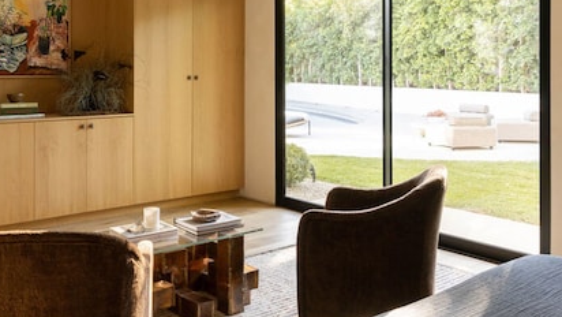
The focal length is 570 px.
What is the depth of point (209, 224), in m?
2.891
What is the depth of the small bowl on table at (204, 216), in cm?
294.1
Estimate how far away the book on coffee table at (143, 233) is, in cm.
274.3
